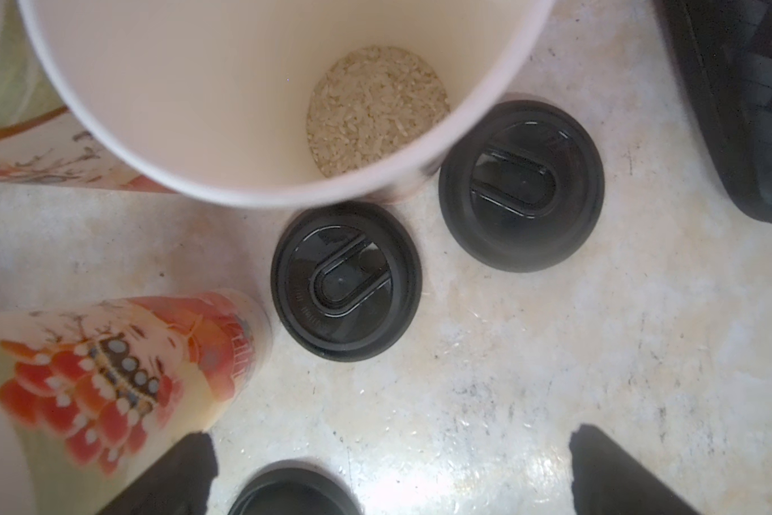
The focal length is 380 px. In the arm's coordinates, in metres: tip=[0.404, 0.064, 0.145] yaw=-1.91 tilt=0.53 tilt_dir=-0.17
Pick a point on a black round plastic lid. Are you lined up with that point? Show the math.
Black round plastic lid: at (521, 173)
Where the gripper would land: (411, 351)
Gap right in the picture ~ 0.059 m
Gap up in the picture ~ 0.094 m
Picture right, in the arm's axes = (cos(yaw), sin(yaw)) = (cos(-1.91), sin(-1.91)) = (-0.333, -0.943)
Picture up, in the arm's axes = (-sin(yaw), cos(yaw)) = (0.943, -0.333)
Move = gap right * picture right + gap up * picture up = 0.059 * (-0.333, -0.943) + 0.094 * (0.943, -0.333) = (0.069, -0.087) m
Goal = tip + move = (0.404, 0.064) + (0.069, -0.087) = (0.473, -0.023) m
Length of the move = sqrt(0.069**2 + (-0.087)**2) = 0.111 m
Lined up (within 0.02 m)? 0.111 >= 0.02, so no
